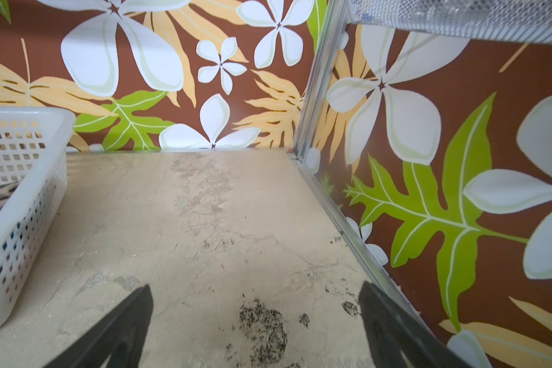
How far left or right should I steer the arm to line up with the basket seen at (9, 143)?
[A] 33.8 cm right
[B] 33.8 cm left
B
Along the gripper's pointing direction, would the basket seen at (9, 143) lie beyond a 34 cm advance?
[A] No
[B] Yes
A
